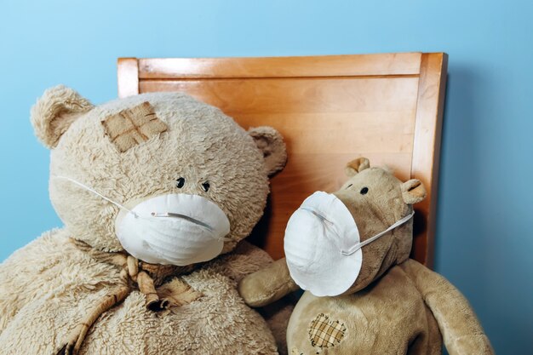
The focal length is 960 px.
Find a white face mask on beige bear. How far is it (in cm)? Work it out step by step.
Position in the image: (169, 227)
Opposite edges: (55, 176), (226, 239)
Apparent span = sqrt((226 - 55)^2 + (239 - 176)^2) = 182 px
Actual span: about 20.3 cm
Depth = focal length * actual span / apparent span = 960 * 20.3 / 182 = 107.1 cm
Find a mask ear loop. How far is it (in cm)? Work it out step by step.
Position in the image: (96, 193)
Opposite edges: (53, 174), (138, 215)
Apparent span = sqrt((138 - 53)^2 + (215 - 174)^2) = 94 px
Actual span: about 10.8 cm
Depth = focal length * actual span / apparent span = 960 * 10.8 / 94 = 110.3 cm
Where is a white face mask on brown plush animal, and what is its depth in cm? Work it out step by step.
Position in the image: (341, 234)
Opposite edges: (291, 277), (417, 180)
Apparent span = sqrt((417 - 291)^2 + (277 - 180)^2) = 159 px
Actual span: about 17.4 cm
Depth = focal length * actual span / apparent span = 960 * 17.4 / 159 = 105.1 cm
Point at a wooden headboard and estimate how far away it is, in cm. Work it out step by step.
Position in the image: (320, 119)
Opposite edges: (118, 71), (438, 147)
Apparent span = sqrt((438 - 118)^2 + (147 - 71)^2) = 329 px
Actual span: about 43.6 cm
Depth = focal length * actual span / apparent span = 960 * 43.6 / 329 = 127.2 cm
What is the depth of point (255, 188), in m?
1.168
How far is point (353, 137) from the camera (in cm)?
126.5
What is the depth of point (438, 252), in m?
1.311
